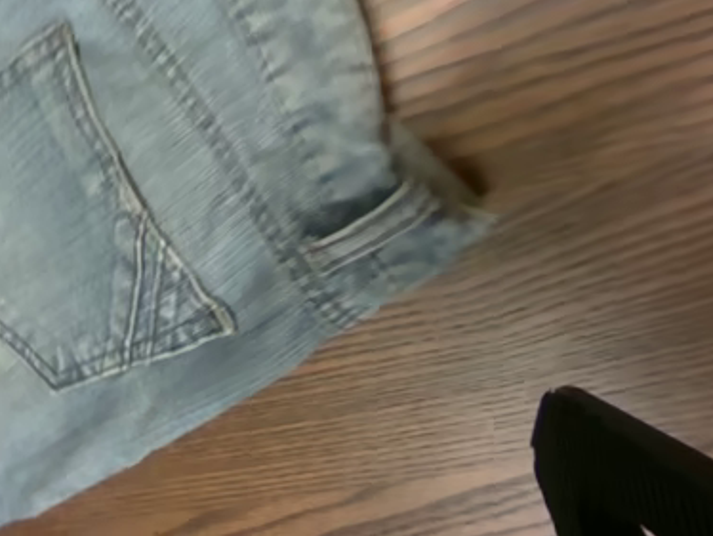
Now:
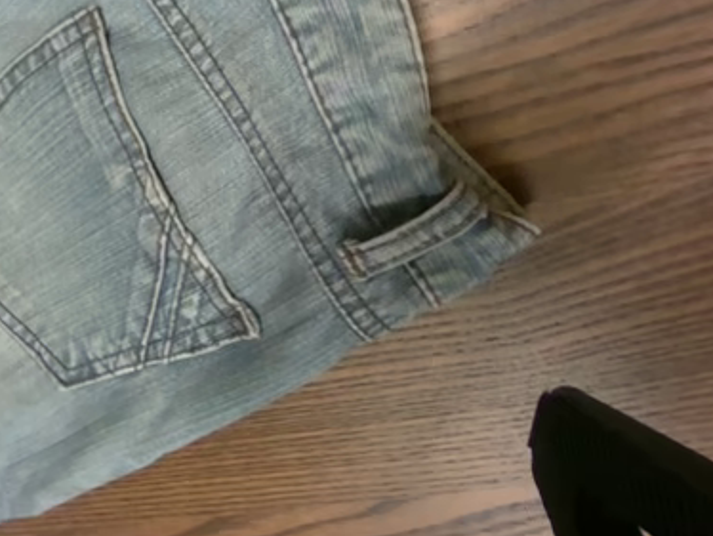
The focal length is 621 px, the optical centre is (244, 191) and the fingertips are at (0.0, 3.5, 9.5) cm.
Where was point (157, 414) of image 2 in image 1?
[143, 413]
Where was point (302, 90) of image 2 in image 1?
[261, 94]
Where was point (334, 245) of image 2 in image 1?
[297, 241]
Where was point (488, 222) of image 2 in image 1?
[442, 213]
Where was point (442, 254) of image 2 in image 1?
[399, 245]
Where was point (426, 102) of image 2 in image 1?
[376, 100]
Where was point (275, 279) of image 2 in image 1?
[246, 277]
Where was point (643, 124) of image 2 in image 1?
[588, 114]
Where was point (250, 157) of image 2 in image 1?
[216, 160]
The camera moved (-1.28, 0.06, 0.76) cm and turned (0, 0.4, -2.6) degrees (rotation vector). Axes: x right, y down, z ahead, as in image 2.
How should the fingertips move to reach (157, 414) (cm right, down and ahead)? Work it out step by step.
Same point in image 1: (143, 413)
Lens distortion: small
With the camera's turn undone = (143, 413) rotated by (0, -0.4, 2.6) degrees = (129, 408)
Parallax in x = 129 - 157 = -28 px
Pixels from centre = 129 - 244 = -115 px
Depth = (focal length * move right - pixels from centre * move ahead) / parallax = (621 * (-1.28) - (-115) * 0.76) / (-28) = (-794.88 - (-87.4)) / (-28) = -707.48 / (-28) = 25.3 cm
Right of the camera = (x - centre x) * depth / focal length = (157 - 244) * 25.3 / 621 = -3.5 cm
Down from the camera = (y - centre y) * depth / focal length = (414 - 191) * 25.3 / 621 = 9.1 cm
Offset = (right, down, depth) - fingertips = (-3.5, 9.1, 25.3) - (0.0, 3.5, 9.5) = (-3.5, 5.6, 15.8) cm
Between the fingers? no
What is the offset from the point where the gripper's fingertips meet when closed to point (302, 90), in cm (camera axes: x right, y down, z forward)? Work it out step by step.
Same point in image 1: (261, 94)
Lens distortion: small
With the camera's turn undone = (261, 94) rotated by (0, -0.4, 2.6) degrees = (261, 95)
Parallax in x = 261 - 302 = -41 px
Pixels from centre = 261 - 244 = 17 px
Depth = (focal length * move right - pixels from centre * move ahead) / parallax = (621 * (-1.28) - 17 * 0.76) / (-41) = (-794.88 - 12.92) / (-41) = -807.8 / (-41) = 19.7 cm
Right of the camera = (x - centre x) * depth / focal length = (302 - 244) * 19.7 / 621 = 1.8 cm
Down from the camera = (y - centre y) * depth / focal length = (90 - 191) * 19.7 / 621 = -3.2 cm
Offset = (right, down, depth) - fingertips = (1.8, -3.2, 19.7) - (0.0, 3.5, 9.5) = (1.8, -6.7, 10.2) cm
Between the fingers? no
